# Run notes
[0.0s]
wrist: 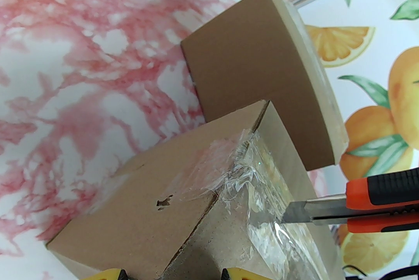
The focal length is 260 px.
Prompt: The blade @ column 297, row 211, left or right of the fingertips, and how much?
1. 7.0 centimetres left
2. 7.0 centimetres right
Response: 2

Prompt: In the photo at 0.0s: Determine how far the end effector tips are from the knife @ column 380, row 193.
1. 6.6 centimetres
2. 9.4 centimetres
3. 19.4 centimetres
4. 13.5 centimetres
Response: 2

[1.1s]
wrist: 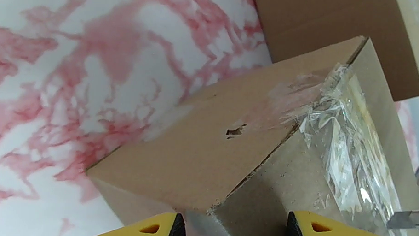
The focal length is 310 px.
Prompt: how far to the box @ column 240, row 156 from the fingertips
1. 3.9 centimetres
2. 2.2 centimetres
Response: 2

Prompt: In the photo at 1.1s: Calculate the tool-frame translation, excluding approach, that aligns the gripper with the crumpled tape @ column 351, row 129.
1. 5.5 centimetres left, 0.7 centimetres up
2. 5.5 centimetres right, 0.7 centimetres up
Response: 2

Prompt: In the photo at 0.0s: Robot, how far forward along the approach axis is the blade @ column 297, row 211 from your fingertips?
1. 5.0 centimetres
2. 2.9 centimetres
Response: 2

